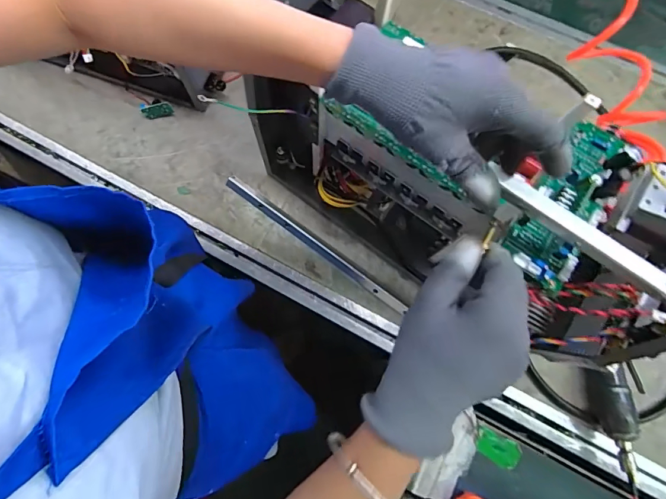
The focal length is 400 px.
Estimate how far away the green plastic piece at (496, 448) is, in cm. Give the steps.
Edges: (476, 438), (520, 460)
Physical size ≈ 6.3 cm
Size in the image = √((520 - 476)² + (460 - 438)²) = 49 px
Depth = focal length × physical size / size in the image = 400 × 6.3 / 49 = 51.4 cm
